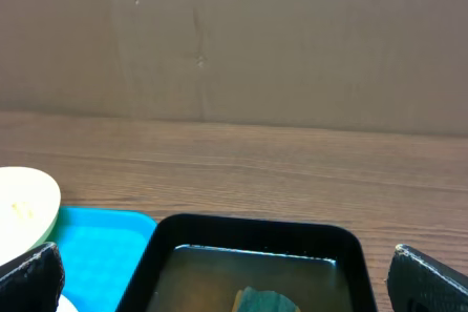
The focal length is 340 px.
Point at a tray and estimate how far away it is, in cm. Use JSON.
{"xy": [213, 254], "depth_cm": 34.1}
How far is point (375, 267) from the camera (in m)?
0.32
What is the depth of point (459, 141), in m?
0.54
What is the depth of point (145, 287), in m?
0.29
